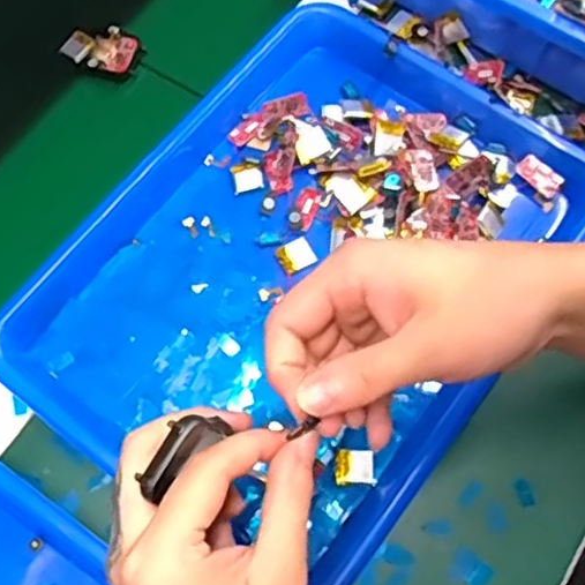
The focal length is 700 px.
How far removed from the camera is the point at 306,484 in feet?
0.91

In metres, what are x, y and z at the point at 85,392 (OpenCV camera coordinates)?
(-0.123, 0.060, 0.414)

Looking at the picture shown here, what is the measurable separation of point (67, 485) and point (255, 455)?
6.93 inches

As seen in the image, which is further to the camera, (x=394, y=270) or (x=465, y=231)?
(x=465, y=231)

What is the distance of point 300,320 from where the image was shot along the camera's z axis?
0.29m

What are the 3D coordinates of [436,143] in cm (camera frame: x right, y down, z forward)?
(9.5, -9.8, 46.6)

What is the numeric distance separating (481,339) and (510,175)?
22.4cm

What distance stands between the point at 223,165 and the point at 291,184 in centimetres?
4.8

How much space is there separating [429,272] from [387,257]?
18 millimetres

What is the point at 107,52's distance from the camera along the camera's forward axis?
50.6 cm

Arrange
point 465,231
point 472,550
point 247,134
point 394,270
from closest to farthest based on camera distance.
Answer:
point 394,270, point 472,550, point 465,231, point 247,134

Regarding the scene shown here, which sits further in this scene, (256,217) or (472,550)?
(256,217)

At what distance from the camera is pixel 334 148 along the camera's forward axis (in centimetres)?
46.3

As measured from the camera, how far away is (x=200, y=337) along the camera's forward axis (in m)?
0.42

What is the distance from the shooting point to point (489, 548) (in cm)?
38.7

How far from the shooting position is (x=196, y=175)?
1.536ft

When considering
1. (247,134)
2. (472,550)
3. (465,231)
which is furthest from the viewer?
(247,134)

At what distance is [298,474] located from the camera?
27.8 cm

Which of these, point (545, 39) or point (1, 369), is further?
point (545, 39)

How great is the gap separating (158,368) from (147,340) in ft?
0.06

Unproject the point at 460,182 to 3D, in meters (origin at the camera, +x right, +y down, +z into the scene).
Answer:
(0.106, -0.069, 0.445)

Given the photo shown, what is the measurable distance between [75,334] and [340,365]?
21.0cm

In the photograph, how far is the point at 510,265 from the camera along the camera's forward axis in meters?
0.28
